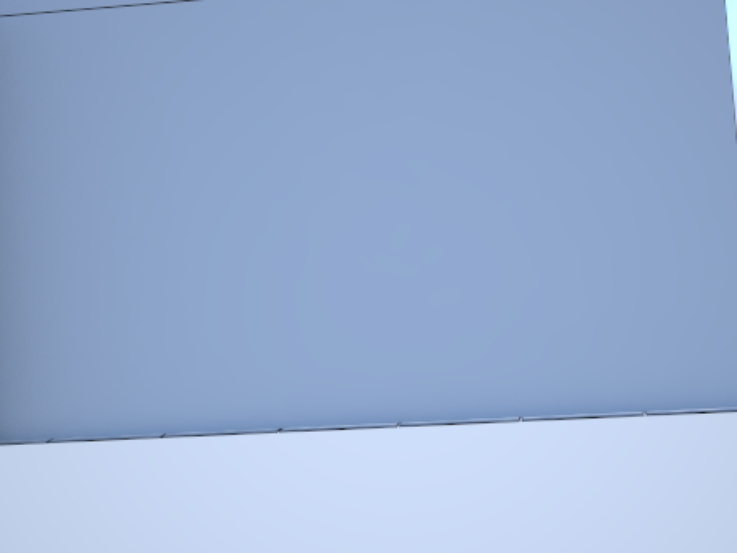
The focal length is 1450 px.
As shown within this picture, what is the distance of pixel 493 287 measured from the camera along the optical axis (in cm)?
734

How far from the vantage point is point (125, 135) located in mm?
7550

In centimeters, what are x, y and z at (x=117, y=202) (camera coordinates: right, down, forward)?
(-131, -38, 759)

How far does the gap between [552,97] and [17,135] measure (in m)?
2.81

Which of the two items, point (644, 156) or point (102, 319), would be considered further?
point (102, 319)

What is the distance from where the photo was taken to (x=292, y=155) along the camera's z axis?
7.43 m

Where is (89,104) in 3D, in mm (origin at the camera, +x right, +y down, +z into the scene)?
(-1463, -898, 7566)

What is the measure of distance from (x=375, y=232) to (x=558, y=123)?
1.08 metres

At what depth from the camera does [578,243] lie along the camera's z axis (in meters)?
7.26

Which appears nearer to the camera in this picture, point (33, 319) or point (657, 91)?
point (657, 91)

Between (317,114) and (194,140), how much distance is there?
661mm

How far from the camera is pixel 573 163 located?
23.7ft

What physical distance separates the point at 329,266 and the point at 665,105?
188cm

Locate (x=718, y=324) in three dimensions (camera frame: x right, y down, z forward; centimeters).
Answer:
(172, 23, 720)

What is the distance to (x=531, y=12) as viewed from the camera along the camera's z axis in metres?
7.19

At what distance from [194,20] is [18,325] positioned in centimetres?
184

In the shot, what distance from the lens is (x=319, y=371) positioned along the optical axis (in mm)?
7504

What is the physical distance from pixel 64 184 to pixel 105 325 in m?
0.76

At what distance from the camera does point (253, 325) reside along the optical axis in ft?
24.7

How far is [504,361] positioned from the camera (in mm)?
7362
